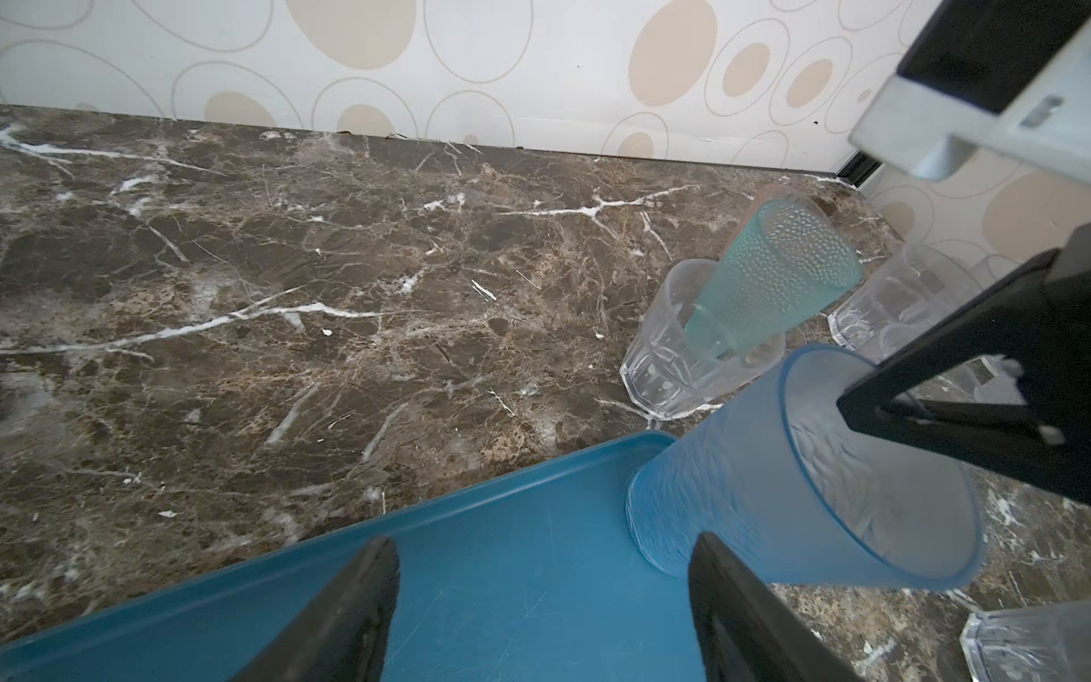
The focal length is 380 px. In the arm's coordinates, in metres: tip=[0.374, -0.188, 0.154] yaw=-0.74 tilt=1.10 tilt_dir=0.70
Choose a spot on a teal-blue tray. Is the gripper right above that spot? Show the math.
Teal-blue tray: pixel (502, 567)
Going straight down, the gripper lands at: (473, 602)
Gap right in the image ≈ 0.014 m
Gap up in the image ≈ 0.016 m
Image right, in the arm's axes = (cos(yaw), sin(yaw)) = (cos(-0.74), sin(-0.74)) = (0.738, -0.674)
Image up, in the arm's axes = (-sin(yaw), cos(yaw)) = (0.674, 0.738)
Move = gap right * image right + gap up * image up = 0.014 * (0.738, -0.674) + 0.016 * (0.674, 0.738) = (0.021, 0.002) m
Goal = tip + move = (0.374, -0.188) + (0.021, 0.002) = (0.395, -0.186) m
Length of the move = sqrt(0.021^2 + 0.002^2) = 0.021 m
Lined up (within 0.02 m)? 0.021 >= 0.02, so no
